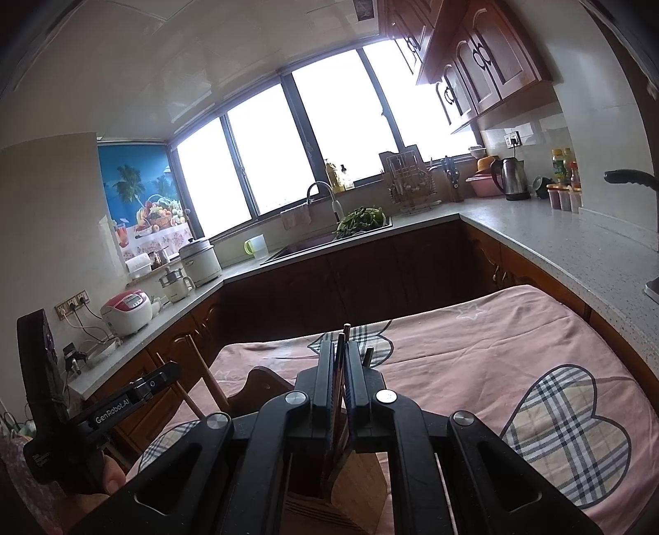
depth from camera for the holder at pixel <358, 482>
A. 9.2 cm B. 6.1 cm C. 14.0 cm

C.

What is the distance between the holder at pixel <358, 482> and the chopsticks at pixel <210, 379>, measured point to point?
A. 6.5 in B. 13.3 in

A.

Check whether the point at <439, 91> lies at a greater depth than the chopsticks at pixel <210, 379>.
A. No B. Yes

B.

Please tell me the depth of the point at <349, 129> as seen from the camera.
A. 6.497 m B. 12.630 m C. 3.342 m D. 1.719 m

D.

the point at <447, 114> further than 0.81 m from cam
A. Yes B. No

A.

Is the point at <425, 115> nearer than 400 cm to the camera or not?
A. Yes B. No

A.

